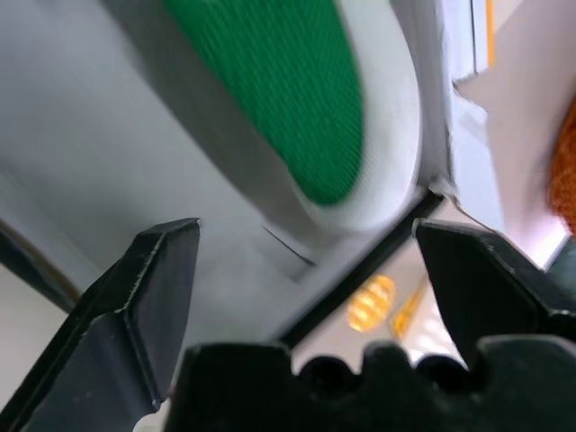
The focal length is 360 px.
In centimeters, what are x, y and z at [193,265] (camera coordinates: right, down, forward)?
(-2.4, 1.3, 9.5)

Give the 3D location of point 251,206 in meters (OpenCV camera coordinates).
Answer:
(-0.012, -0.003, 0.130)

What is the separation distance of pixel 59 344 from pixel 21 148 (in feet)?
0.185

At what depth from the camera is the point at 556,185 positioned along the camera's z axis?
29.0 centimetres

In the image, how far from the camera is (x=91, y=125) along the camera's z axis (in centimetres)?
9.4

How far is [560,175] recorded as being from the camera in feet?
0.928

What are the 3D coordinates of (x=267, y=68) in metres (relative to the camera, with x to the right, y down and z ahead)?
(-0.004, -0.033, 0.079)

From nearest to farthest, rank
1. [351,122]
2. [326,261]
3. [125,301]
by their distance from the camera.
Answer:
[125,301]
[351,122]
[326,261]

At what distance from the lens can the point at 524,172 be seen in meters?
0.269

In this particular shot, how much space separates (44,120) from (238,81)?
0.165 ft

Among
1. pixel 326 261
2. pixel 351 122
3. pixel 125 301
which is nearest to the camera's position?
pixel 125 301

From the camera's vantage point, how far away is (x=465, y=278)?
0.077 meters

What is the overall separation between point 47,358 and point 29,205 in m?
0.051

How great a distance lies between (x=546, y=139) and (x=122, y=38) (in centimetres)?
31.2

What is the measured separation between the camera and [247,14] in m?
0.074

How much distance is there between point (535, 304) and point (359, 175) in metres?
0.046

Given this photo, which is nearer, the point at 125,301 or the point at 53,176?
the point at 125,301

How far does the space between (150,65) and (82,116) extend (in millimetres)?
23

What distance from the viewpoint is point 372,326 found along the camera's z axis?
0.195 metres

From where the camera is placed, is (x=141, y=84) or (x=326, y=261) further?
(x=326, y=261)

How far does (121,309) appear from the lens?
5.9 cm

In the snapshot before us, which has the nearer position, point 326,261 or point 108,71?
point 108,71

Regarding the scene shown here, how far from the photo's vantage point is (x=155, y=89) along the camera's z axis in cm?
10.0
